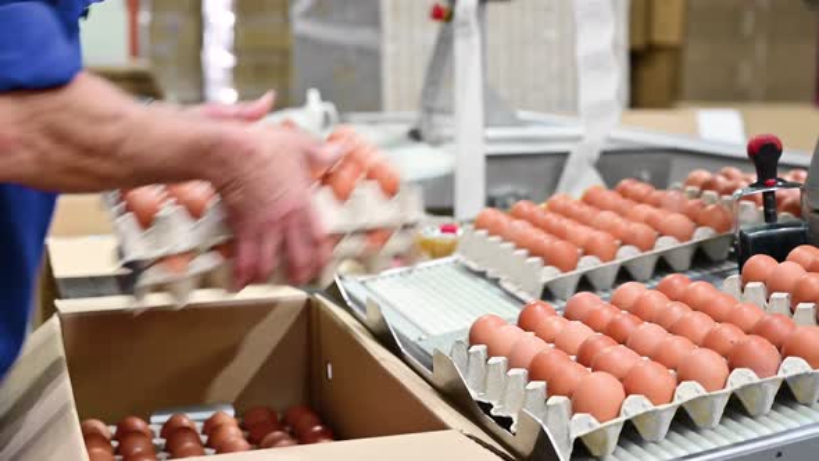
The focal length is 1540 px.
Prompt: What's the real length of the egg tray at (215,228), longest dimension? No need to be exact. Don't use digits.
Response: Thirty centimetres

